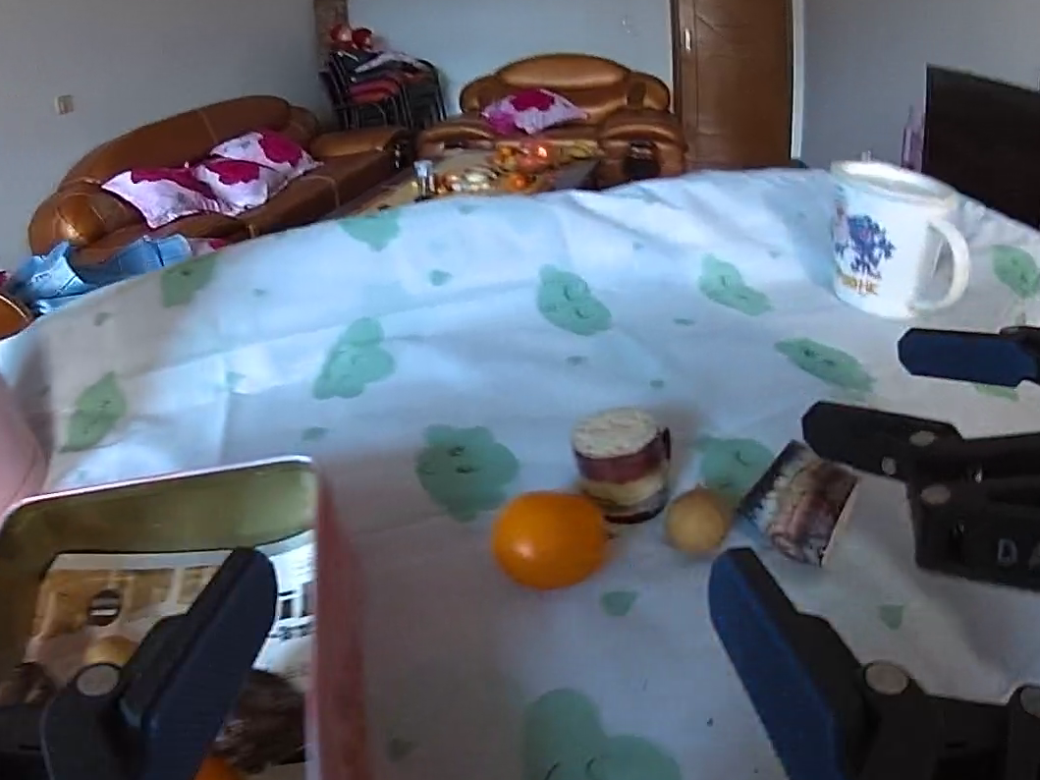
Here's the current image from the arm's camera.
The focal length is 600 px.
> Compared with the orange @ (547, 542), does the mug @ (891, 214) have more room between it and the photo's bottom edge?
yes
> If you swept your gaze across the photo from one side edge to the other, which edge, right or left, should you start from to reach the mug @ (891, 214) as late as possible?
left
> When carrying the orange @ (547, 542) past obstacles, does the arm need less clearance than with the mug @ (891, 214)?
yes
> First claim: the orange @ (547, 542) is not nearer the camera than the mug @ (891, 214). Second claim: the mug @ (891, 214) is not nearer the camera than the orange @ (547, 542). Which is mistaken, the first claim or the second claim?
the first claim
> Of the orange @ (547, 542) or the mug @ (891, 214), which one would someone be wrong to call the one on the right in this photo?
the orange
